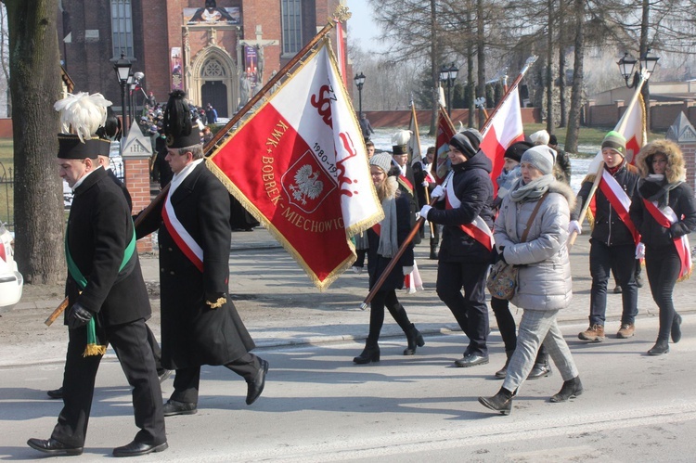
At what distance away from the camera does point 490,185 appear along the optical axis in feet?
23.2

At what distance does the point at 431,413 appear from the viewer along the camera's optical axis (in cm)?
600

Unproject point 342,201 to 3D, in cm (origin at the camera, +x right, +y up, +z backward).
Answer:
(-4, 23, -686)

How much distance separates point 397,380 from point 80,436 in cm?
262

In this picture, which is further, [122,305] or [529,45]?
[529,45]

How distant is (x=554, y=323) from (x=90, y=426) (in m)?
3.18

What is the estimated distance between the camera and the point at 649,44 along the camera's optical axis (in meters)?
25.5

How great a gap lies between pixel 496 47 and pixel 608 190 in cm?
2257

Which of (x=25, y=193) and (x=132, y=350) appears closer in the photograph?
(x=132, y=350)

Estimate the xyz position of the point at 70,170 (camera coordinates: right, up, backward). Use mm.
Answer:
(-1569, 346, -4980)

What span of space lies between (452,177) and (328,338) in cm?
219

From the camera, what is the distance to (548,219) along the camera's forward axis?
578cm

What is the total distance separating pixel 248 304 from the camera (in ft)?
33.2

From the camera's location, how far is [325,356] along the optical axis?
7809 mm

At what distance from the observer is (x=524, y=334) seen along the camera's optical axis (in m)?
5.88

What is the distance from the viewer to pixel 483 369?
7145 mm

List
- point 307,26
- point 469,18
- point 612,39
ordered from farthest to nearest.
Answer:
point 307,26
point 469,18
point 612,39

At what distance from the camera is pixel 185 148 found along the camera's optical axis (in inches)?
221

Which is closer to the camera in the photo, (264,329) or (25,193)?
(264,329)

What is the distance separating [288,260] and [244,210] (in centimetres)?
717

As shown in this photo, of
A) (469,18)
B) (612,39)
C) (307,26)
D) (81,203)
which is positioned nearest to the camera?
(81,203)

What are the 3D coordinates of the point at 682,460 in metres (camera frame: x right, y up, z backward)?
(1.89, -1.29, -4.98)

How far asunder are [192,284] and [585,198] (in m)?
4.13
